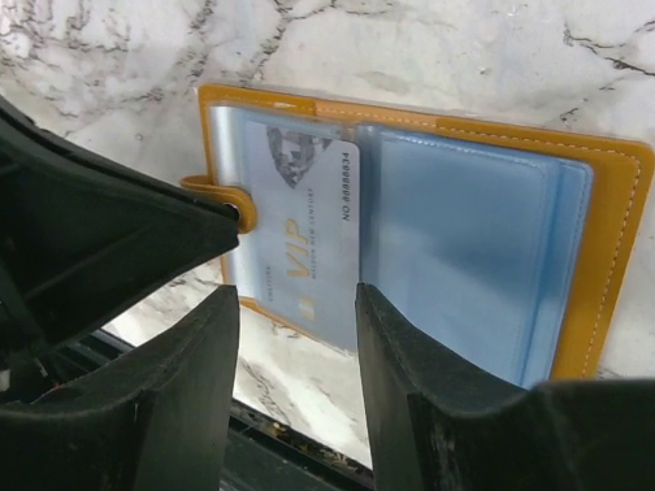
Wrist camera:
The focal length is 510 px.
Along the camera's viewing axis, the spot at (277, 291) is 21.9 centimetres out.
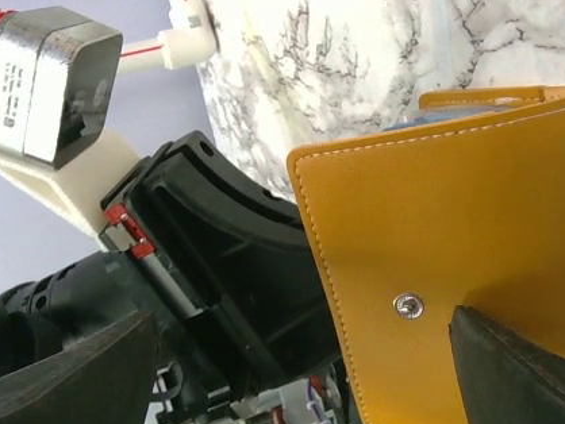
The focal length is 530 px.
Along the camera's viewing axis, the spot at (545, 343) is 13.8 centimetres out.
